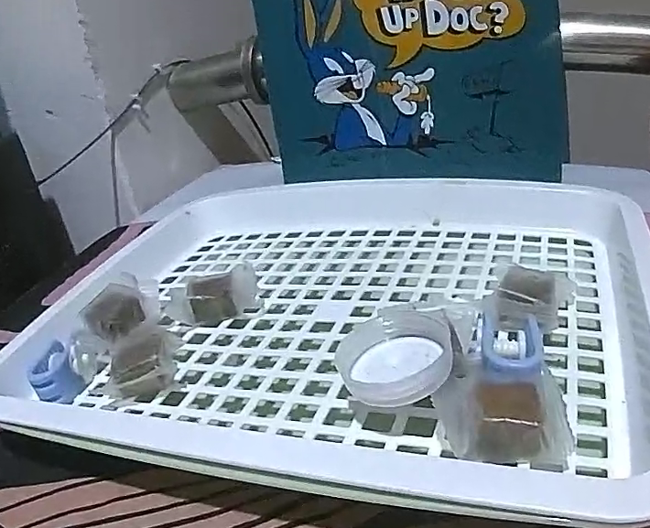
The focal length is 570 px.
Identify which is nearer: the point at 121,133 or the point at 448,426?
the point at 448,426

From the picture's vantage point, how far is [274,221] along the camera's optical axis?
412 millimetres

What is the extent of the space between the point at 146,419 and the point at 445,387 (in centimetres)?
10.6

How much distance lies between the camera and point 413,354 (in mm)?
200

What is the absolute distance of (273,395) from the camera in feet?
0.754

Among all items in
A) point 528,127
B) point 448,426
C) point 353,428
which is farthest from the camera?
point 528,127

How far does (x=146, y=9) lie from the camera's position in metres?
0.597

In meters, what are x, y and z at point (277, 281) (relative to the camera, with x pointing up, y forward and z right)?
(-0.010, 0.337, -0.028)

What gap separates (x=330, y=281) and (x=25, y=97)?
48.8 centimetres

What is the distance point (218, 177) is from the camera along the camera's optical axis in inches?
24.93

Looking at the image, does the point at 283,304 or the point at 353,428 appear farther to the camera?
the point at 283,304

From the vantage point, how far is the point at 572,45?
1.573 ft

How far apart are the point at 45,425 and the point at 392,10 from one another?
1.371 feet

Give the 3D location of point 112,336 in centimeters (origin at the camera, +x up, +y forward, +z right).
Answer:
(-3.3, 26.5, -10.6)

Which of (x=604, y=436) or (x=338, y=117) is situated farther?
(x=338, y=117)

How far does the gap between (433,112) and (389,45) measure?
0.071 m

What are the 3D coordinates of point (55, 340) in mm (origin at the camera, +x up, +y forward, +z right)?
(-35, 277, -145)

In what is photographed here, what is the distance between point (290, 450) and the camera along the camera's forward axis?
0.161 m

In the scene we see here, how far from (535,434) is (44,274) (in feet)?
1.870

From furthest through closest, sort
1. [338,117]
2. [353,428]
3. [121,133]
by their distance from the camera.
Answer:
[121,133] > [338,117] > [353,428]

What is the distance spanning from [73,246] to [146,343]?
46.9cm

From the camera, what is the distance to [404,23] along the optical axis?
1.495 feet

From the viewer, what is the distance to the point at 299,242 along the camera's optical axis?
1.234 feet
